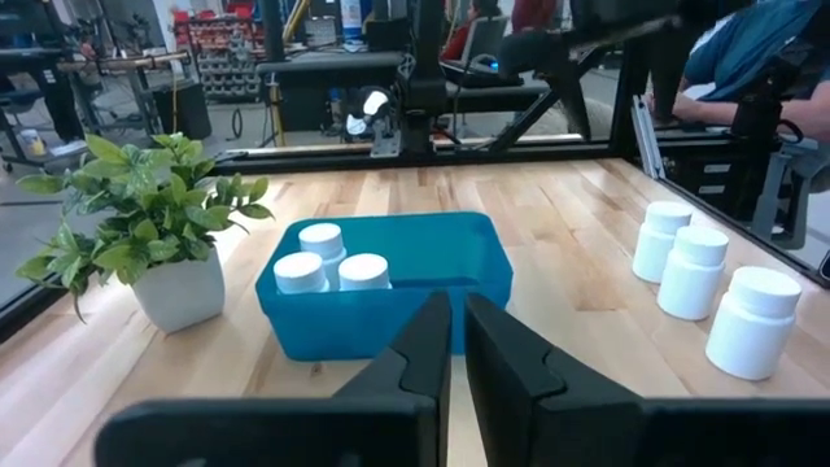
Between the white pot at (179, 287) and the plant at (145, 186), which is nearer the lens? The plant.
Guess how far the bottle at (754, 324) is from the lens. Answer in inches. 10.9 in.
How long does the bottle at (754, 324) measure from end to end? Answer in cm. 7.8 cm.
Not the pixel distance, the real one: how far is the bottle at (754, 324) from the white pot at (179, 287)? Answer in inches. 16.8 in.
